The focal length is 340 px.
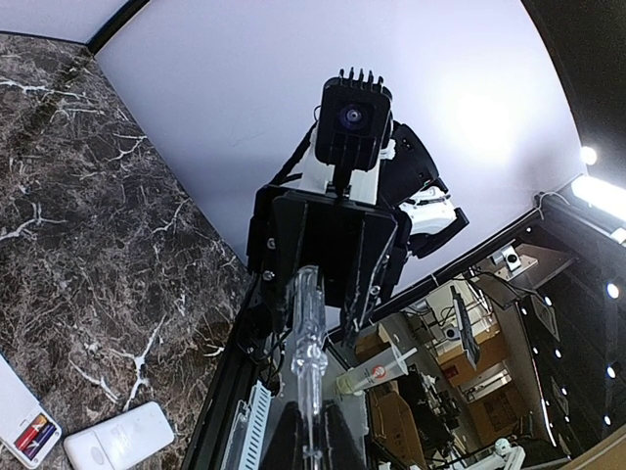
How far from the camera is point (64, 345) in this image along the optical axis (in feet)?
0.921

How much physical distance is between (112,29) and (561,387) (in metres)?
6.141

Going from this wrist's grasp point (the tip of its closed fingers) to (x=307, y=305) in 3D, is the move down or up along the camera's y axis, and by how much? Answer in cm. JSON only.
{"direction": "up", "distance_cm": 2.5}

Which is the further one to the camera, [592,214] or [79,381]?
[592,214]

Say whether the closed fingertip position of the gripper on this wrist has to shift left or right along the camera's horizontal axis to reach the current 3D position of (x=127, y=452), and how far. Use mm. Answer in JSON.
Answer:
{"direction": "left", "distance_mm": 180}

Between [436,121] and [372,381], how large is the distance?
658mm

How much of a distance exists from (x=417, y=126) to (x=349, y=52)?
22.7cm

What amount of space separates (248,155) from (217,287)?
31.3cm

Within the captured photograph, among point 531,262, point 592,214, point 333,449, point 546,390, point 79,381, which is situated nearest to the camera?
point 333,449

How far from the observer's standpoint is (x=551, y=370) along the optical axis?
413.7 centimetres

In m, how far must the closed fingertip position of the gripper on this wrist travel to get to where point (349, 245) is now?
0.128

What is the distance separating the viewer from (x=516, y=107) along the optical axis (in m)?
0.665

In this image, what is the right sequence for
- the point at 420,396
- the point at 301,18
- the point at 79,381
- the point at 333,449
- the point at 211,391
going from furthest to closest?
the point at 420,396 > the point at 301,18 > the point at 211,391 > the point at 79,381 > the point at 333,449

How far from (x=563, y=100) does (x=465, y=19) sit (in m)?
0.336

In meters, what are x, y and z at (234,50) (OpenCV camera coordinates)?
(-0.160, -0.423, 0.674)

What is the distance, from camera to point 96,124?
0.519m

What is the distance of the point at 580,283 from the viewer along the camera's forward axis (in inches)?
134.18

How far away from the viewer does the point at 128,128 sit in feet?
2.026

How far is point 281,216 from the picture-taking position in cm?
18.2

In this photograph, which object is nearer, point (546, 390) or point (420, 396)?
point (420, 396)

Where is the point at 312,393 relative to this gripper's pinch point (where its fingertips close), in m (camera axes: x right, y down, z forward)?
(0.000, -0.005, 0.006)

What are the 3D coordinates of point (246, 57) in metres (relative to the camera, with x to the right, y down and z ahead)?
(-0.130, -0.404, 0.679)

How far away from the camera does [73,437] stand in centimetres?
21.9

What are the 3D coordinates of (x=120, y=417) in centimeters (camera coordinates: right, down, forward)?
(-19.0, 18.8, 27.7)

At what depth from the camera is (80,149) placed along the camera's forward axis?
452 mm

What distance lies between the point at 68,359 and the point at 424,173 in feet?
1.293

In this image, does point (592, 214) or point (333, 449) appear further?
point (592, 214)
